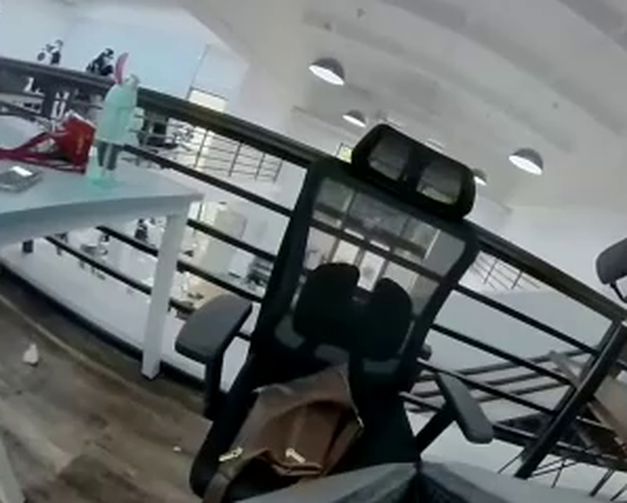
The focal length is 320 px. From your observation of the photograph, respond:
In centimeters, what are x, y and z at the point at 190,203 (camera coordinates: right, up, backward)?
(-39.4, 15.7, -105.2)

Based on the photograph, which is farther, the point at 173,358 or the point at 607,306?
the point at 173,358

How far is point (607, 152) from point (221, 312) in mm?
4752

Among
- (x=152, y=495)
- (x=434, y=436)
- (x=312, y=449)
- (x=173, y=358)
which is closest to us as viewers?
(x=312, y=449)

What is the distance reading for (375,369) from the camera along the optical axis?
0.84 metres

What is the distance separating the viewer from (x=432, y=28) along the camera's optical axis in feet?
12.17

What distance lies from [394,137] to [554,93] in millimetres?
4092

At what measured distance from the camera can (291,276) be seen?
33.31 inches

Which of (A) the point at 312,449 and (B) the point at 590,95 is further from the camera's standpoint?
(B) the point at 590,95

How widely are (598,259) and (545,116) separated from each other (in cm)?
430.4

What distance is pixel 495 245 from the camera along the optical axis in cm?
96.2

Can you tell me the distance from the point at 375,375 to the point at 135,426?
84.8 centimetres

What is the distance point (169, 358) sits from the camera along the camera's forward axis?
4.215ft

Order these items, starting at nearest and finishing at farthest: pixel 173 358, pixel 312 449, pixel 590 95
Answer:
1. pixel 312 449
2. pixel 173 358
3. pixel 590 95

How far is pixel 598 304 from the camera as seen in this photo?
905 millimetres

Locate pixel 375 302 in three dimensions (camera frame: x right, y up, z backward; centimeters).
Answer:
(16.4, -13.5, -84.1)

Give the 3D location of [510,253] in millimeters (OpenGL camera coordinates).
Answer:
(670, 11, -958)

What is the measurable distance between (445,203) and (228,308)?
0.61m

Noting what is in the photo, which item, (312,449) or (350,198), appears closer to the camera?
(312,449)

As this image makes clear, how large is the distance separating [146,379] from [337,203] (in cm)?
102.7

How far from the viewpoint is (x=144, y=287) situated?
4.535 ft

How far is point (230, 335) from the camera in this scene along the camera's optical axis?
557 mm

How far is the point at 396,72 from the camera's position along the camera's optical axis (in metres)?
4.75
